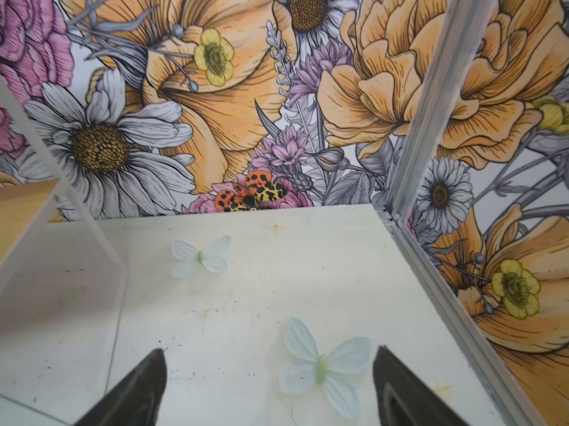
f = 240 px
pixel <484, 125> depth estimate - 34.5 centimetres.
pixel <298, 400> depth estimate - 24.3 centimetres.
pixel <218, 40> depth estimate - 34.8 centimetres.
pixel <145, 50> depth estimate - 34.4 centimetres.
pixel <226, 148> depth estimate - 43.6 centimetres.
